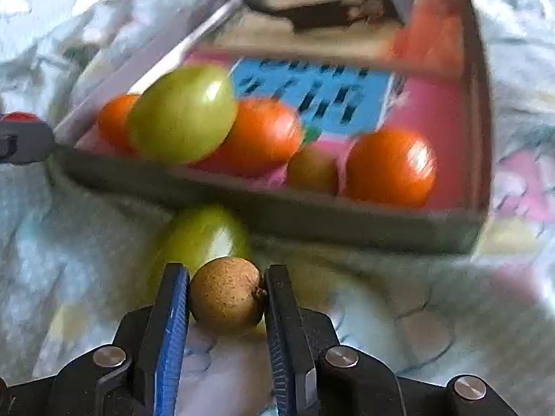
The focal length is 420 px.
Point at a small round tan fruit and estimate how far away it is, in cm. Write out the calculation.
Location: (226, 294)
Opposite edges: (227, 256), (227, 335)
Span in pixels = 335 - 256 = 79 px
Actual span ≈ 2.3 cm
Distance from the camera = focal length * actual span / span in pixels = 420 * 2.3 / 79 = 12.2 cm
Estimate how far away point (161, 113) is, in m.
0.171
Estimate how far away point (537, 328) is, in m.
0.112
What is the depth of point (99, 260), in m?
0.195
